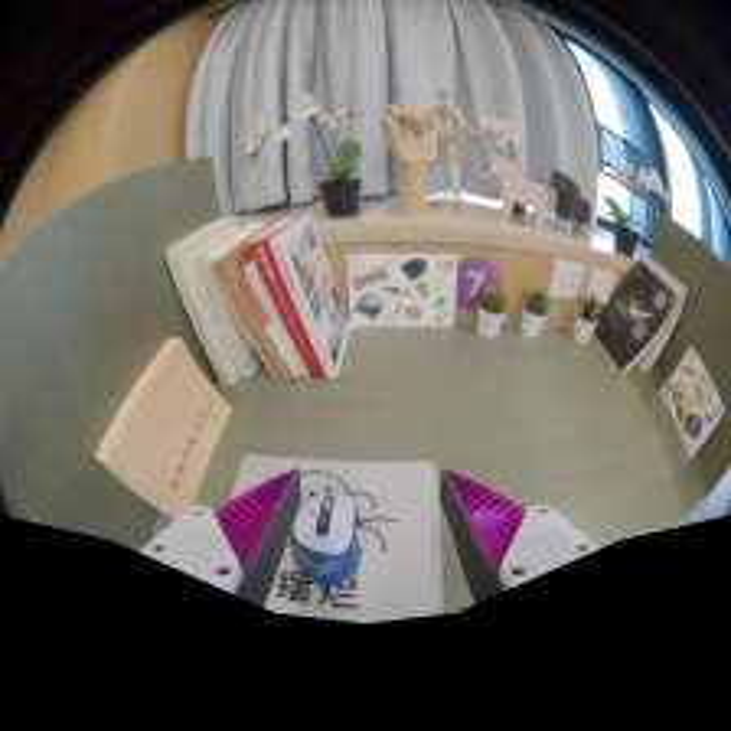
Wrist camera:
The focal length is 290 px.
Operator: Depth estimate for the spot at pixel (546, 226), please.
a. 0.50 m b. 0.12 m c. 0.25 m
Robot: a
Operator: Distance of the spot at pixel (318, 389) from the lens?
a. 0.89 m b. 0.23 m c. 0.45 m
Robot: c
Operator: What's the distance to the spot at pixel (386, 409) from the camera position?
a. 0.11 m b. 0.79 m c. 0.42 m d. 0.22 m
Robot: c
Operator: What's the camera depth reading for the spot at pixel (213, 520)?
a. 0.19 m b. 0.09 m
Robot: b
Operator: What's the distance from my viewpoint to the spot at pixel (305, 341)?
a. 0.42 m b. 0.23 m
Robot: a
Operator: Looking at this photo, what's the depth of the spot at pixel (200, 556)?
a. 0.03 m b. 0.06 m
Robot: b
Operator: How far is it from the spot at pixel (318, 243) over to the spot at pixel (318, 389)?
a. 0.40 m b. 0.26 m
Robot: b
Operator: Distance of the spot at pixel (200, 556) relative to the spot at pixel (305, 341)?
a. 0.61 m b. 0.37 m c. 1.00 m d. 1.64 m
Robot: b
